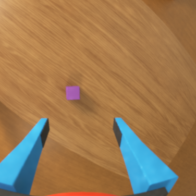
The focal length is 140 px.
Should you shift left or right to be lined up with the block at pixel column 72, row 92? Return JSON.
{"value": "left"}
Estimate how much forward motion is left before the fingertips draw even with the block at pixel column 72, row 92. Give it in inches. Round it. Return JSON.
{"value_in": 9}
